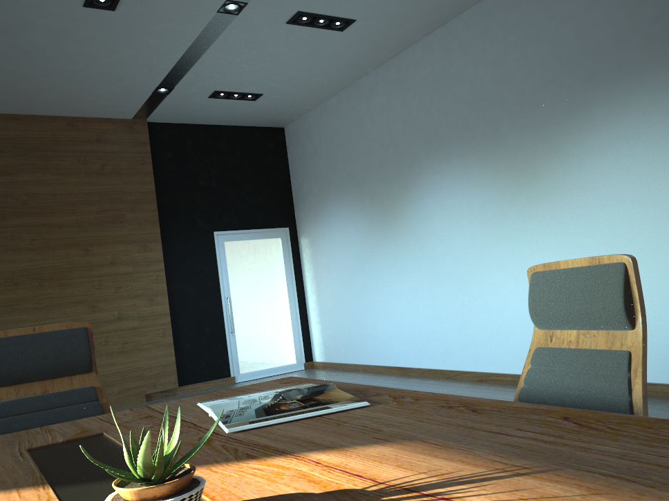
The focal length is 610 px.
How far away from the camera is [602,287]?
5.54ft

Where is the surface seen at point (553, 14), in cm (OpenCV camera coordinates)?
(187, -202, 533)

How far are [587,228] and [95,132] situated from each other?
6.01m

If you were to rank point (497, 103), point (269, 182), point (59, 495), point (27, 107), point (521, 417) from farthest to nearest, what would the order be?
point (269, 182)
point (27, 107)
point (497, 103)
point (521, 417)
point (59, 495)

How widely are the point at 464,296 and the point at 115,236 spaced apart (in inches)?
176

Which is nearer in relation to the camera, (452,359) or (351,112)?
(452,359)

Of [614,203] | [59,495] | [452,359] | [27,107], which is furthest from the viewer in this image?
[27,107]

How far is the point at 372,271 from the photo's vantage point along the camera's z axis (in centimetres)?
781

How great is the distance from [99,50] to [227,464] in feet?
18.8

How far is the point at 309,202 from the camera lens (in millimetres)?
9020

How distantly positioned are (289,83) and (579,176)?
3.82 metres

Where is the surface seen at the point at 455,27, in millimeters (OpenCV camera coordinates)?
(1227, -2251, 6308)

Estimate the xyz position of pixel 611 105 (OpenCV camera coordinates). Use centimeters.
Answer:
(220, -115, 493)

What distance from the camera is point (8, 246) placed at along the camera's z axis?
7188 mm

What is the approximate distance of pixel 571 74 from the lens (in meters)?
5.22

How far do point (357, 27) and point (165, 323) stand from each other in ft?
14.5

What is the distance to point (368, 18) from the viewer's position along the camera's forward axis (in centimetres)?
606

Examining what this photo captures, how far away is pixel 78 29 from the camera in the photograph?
5.52 m

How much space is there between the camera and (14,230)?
23.8 feet

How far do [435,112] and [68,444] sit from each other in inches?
224

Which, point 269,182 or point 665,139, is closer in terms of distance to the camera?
point 665,139

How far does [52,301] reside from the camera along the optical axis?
7.36 m
